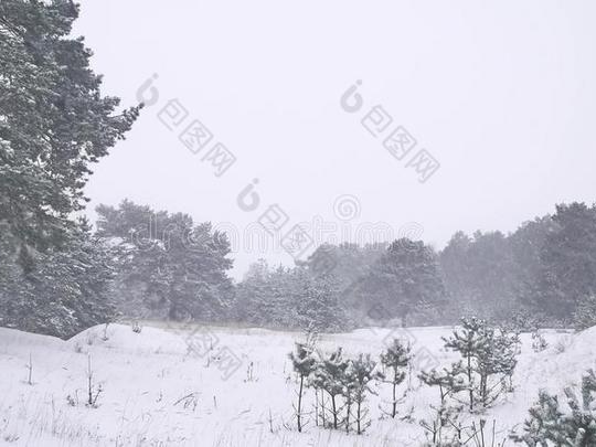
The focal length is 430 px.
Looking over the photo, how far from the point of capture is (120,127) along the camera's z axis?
1303 cm

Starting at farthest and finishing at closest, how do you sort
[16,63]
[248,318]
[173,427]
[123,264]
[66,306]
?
[248,318]
[123,264]
[66,306]
[16,63]
[173,427]

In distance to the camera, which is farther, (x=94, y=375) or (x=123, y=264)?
(x=123, y=264)

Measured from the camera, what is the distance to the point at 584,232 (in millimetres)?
36068

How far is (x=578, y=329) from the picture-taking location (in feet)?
68.8

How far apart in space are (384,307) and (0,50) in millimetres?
45453

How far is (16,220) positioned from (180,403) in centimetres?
563

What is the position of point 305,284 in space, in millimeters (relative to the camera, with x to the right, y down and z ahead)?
(668, 5868, 41546)

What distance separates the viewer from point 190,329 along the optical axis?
77.3ft

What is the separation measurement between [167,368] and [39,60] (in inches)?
350

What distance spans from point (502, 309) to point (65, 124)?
47.3 meters

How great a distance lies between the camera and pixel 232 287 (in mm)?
42551

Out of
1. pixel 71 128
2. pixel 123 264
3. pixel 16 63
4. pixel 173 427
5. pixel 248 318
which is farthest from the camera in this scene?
pixel 248 318

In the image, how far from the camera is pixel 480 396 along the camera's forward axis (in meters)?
10.6

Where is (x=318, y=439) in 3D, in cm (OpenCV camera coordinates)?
(34, 367, 730)

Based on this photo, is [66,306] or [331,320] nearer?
[66,306]

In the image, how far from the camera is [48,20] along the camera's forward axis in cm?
1052

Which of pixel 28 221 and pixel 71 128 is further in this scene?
pixel 71 128

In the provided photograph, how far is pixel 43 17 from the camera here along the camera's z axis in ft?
34.1

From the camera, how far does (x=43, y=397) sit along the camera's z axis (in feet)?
24.6

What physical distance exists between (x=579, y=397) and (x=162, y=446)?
202 inches

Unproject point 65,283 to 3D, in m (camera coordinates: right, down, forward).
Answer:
(-12.86, 3.30, 23.34)

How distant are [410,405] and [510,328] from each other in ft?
41.3
